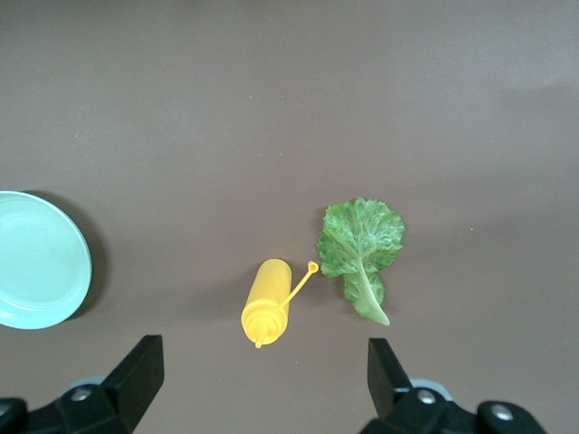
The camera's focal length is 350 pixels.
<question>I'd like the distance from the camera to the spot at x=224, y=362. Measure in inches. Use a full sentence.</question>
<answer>Measured from the camera, the spot at x=224, y=362 is 20.7 in away.</answer>
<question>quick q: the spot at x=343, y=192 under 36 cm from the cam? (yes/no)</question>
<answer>no</answer>
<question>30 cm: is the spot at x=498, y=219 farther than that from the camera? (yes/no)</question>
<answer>yes</answer>
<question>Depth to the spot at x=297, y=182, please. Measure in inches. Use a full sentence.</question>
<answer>The spot at x=297, y=182 is at a depth of 18.4 in.</answer>
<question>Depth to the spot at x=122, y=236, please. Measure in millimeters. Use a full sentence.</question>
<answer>The z-distance from the camera to the spot at x=122, y=236 is 489 mm.</answer>
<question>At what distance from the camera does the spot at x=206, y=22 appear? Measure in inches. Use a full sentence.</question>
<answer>The spot at x=206, y=22 appears at a camera distance of 16.9 in.</answer>
